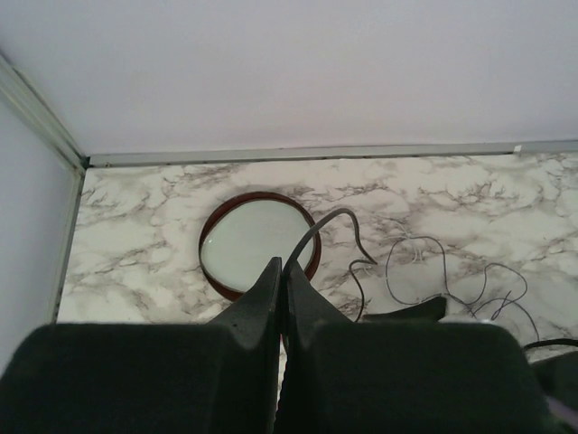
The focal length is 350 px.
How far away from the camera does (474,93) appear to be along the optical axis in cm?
62.3

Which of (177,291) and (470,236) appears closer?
(177,291)

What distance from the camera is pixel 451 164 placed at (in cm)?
70.9

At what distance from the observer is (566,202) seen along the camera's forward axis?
682mm

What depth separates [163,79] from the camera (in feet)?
1.820

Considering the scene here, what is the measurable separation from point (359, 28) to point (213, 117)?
0.289 meters

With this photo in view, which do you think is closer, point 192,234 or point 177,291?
point 177,291

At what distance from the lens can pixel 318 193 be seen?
2.201ft

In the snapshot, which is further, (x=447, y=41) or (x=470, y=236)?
(x=470, y=236)

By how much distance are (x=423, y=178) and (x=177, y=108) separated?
47.8 centimetres

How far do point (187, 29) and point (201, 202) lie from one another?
28.8 cm

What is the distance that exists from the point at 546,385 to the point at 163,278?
1.714 ft

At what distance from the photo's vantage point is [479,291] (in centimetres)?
60.3

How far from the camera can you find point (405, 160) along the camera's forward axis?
710 mm

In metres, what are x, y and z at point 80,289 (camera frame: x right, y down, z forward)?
(-0.344, 0.118, 0.580)

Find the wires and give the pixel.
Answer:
(333, 215)

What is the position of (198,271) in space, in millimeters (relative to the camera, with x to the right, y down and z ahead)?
(-154, 91, 600)

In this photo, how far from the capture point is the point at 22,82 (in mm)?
533
